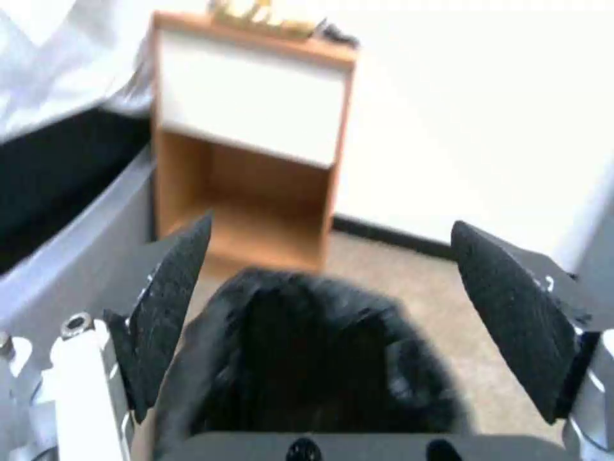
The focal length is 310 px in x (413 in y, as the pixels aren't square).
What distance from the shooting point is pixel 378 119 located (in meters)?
0.942

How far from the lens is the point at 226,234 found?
2.571 ft

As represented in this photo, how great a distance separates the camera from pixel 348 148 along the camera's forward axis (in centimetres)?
98.0

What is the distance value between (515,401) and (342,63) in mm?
658

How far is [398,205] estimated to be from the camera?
3.370 feet

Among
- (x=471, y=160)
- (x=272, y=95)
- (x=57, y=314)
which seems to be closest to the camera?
(x=57, y=314)

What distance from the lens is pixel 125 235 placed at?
25.08 inches

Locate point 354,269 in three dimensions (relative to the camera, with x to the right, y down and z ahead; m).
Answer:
(0.140, 0.091, 0.918)

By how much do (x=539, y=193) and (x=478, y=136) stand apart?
0.249 meters

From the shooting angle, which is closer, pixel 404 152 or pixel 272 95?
pixel 272 95

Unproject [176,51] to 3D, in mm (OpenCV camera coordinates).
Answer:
(-250, -255, 597)

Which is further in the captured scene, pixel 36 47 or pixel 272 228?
pixel 272 228

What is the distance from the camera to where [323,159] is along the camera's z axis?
2.133 ft

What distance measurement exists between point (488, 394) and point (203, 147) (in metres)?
0.853

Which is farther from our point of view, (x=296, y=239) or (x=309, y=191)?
(x=309, y=191)

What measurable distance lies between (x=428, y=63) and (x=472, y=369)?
0.616 metres

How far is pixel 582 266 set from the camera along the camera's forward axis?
95.9 cm

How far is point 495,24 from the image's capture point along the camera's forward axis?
0.824 metres

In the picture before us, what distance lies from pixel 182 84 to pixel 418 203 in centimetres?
74.7

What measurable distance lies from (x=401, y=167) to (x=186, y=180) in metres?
0.640

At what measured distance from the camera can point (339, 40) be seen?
2.617 ft

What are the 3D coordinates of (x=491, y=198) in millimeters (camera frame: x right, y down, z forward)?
(588, -71, 987)

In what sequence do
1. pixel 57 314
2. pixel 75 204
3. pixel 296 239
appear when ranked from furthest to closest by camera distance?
pixel 296 239 → pixel 75 204 → pixel 57 314
